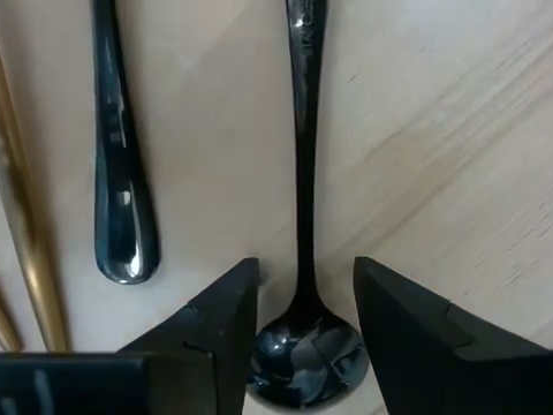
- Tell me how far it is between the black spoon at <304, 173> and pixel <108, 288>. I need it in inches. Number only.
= 2.5
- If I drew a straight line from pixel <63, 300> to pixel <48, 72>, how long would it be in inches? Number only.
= 2.4
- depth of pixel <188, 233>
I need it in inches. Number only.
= 3.9
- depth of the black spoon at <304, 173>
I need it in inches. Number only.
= 3.7
